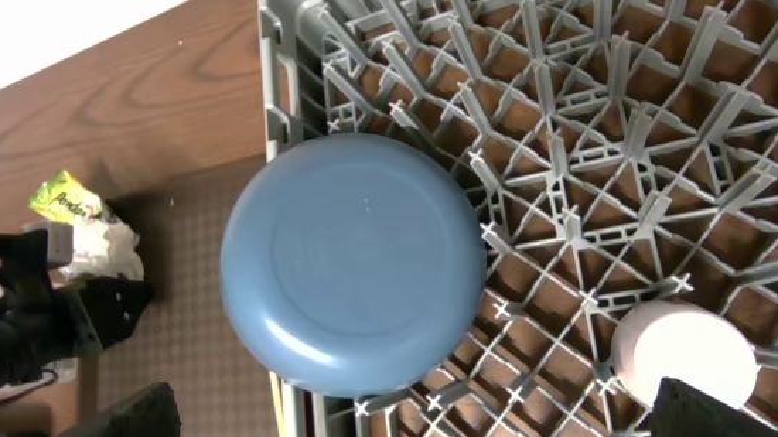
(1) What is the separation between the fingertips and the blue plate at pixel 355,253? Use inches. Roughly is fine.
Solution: 9
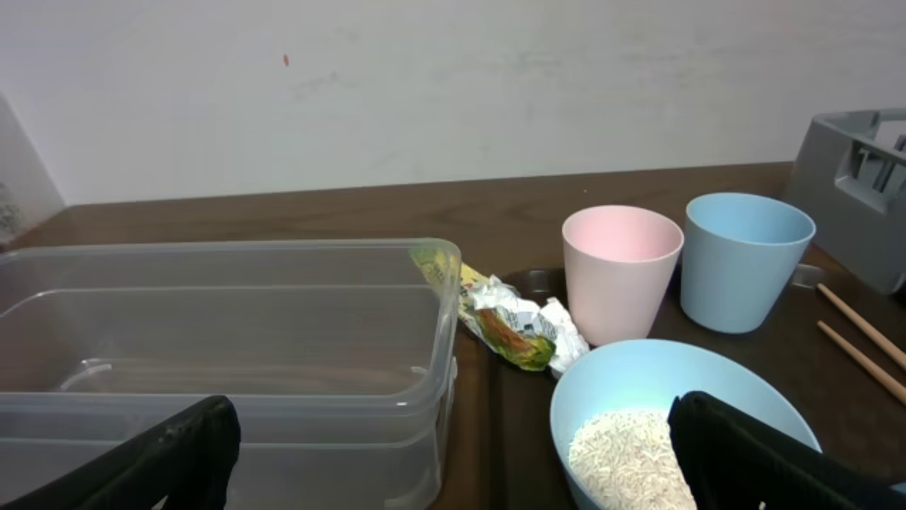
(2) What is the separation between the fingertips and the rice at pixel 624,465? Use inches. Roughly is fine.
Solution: 7
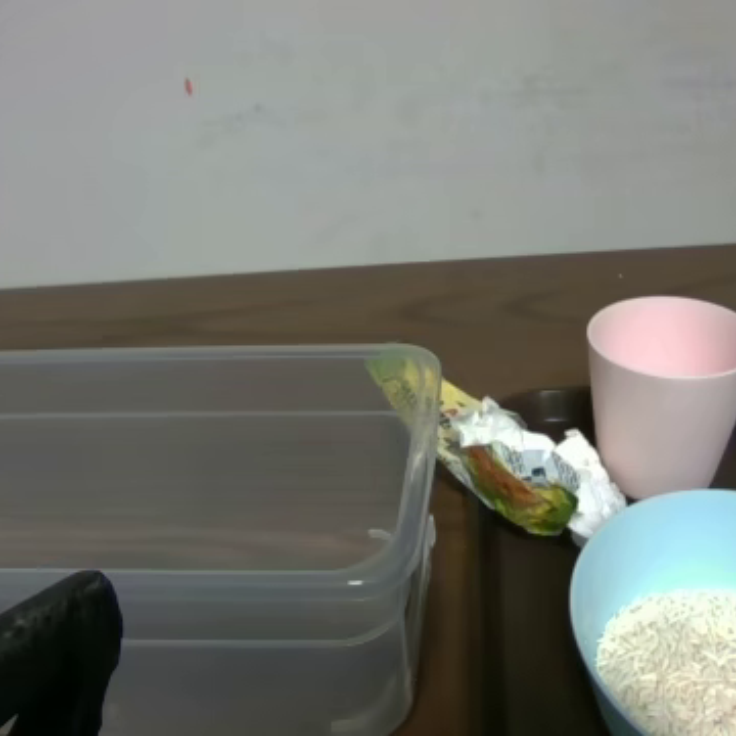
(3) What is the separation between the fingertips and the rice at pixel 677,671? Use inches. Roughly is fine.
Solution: 7
